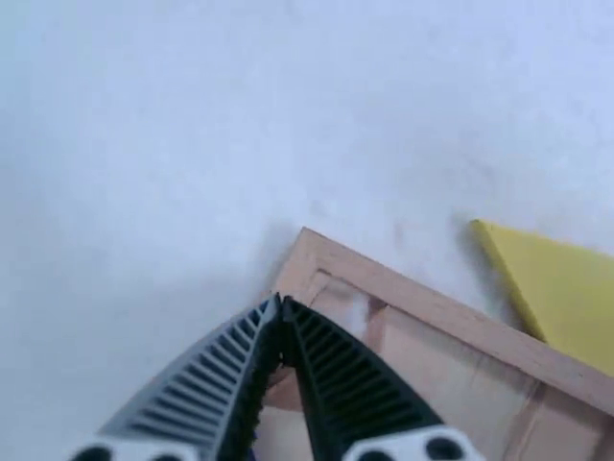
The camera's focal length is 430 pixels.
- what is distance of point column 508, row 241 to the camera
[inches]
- 5.6 inches
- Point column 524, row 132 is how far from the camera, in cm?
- 15.2 centimetres
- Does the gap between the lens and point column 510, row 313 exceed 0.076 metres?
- Yes
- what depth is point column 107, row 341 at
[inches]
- 5.8 inches
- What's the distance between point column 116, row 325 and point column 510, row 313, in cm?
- 13.3 centimetres
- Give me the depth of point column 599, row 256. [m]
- 0.143 metres
